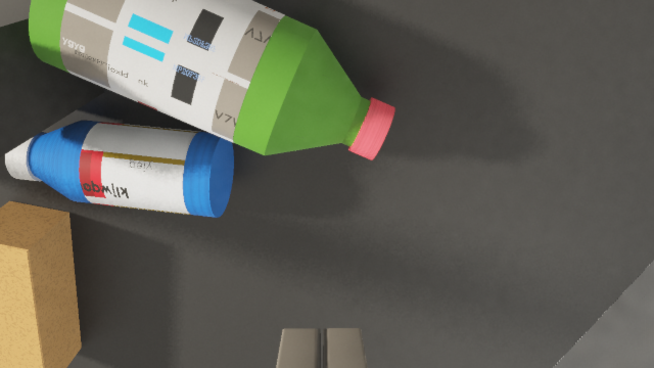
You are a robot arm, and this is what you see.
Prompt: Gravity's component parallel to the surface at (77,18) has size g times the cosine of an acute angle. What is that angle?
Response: 83 degrees.

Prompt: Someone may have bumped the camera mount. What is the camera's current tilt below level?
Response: 62 degrees.

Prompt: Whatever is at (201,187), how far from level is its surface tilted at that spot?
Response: 10 degrees.

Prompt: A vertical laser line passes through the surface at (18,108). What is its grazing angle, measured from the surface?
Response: 0 degrees.

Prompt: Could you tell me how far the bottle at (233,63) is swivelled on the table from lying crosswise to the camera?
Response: 22 degrees.

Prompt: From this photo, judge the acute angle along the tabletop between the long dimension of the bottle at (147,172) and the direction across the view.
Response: 3 degrees.

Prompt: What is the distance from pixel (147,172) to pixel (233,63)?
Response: 9.2 cm.

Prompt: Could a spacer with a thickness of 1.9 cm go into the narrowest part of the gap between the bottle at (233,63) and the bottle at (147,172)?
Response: Nope.

